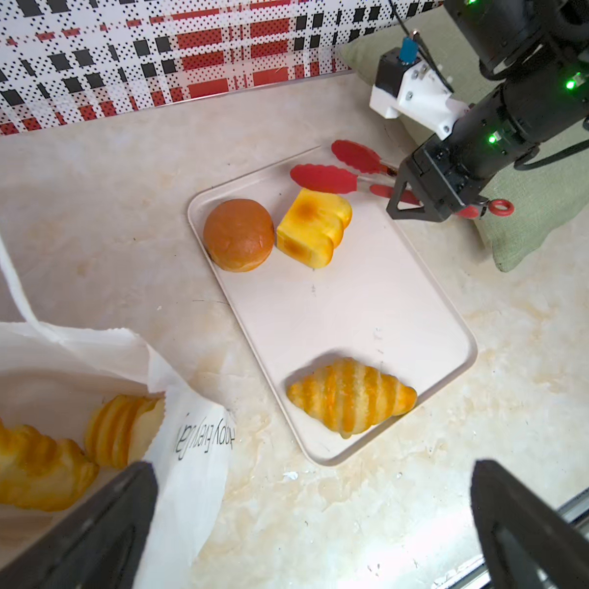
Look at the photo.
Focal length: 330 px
the brown bun at pixel (238, 226) left-right relation to gripper:
left
the brown bun at pixel (238, 226) approach-axis distance ahead of gripper (millimeters):
349
